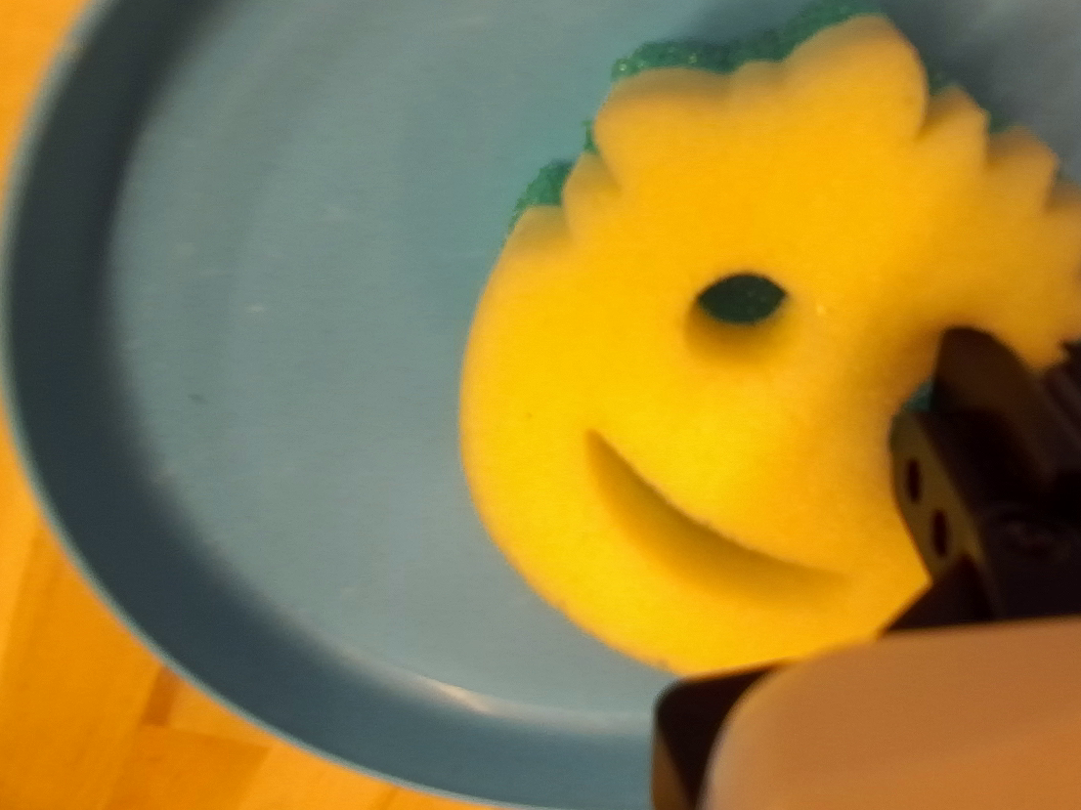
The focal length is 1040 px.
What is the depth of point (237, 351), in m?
0.195
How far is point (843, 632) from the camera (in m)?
0.170
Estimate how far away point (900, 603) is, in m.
0.167
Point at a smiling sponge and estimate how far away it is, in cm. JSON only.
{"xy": [795, 216], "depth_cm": 13.9}
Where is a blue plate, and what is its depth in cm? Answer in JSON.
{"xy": [338, 59], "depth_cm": 16.1}
